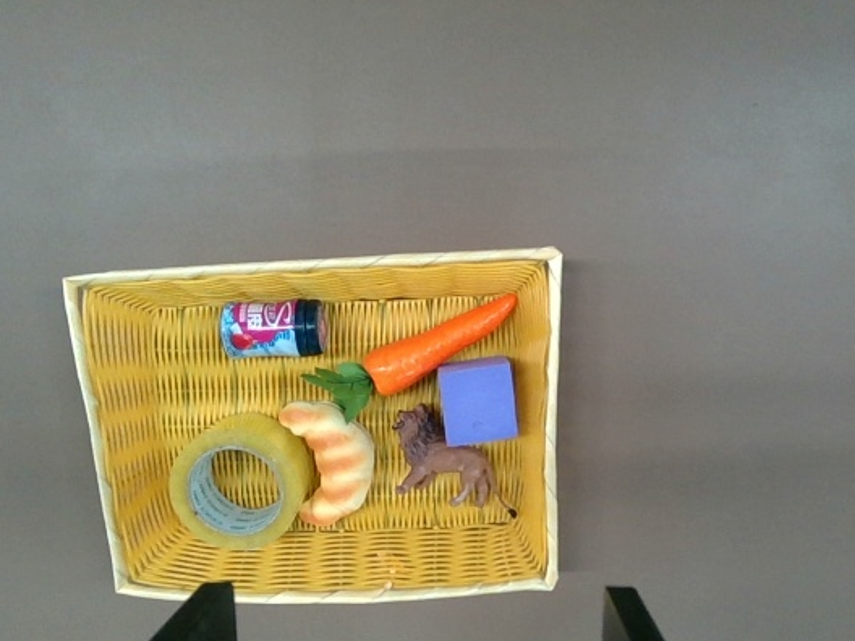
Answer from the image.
With respect to the gripper tips, the lateral displacement of the yellow basket at [319, 264] is 100 mm to the left.
The along-axis distance from the fingertips to the yellow basket at [319, 264] works out to 336 mm.
In the gripper's frame, the yellow basket at [319, 264] sits relative to its pointing line, up or down, at 106 mm up.
